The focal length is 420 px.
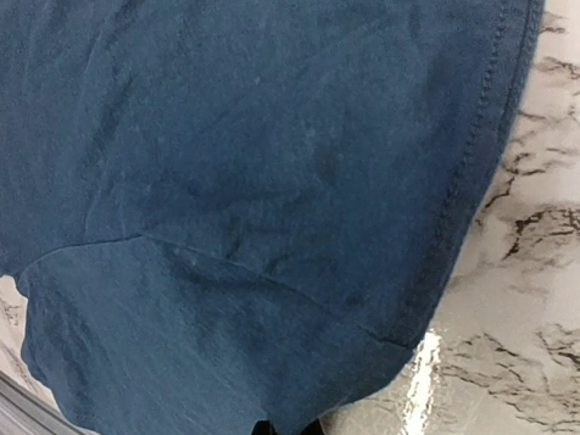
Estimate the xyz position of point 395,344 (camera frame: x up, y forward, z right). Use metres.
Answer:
(-0.037, 0.119, 0.032)

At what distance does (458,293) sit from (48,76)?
17.7 cm

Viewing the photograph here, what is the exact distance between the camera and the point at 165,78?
0.417ft

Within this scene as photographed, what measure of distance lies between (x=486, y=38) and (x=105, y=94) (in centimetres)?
12.6

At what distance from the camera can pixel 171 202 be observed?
5.55 inches

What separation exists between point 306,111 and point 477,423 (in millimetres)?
110

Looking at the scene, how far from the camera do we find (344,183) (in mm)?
112

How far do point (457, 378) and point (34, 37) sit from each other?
21.1 centimetres

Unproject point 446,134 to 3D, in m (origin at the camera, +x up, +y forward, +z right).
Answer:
(0.020, 0.098, 0.039)

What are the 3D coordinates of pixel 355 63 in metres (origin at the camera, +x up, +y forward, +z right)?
(0.039, 0.102, 0.017)

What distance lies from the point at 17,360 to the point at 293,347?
0.811 ft

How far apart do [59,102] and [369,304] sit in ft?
0.48

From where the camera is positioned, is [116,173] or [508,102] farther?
[116,173]

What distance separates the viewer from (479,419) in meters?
0.11

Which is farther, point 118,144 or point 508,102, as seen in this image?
point 118,144

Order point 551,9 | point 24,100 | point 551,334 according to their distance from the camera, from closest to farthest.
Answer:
1. point 551,9
2. point 551,334
3. point 24,100

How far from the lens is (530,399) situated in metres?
0.10

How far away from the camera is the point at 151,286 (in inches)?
6.14

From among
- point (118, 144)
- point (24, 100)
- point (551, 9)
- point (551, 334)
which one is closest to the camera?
point (551, 9)

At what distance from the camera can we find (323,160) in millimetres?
113

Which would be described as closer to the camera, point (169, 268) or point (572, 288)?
point (572, 288)

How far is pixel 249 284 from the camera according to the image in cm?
13.4

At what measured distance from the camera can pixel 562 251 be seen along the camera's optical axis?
0.09m
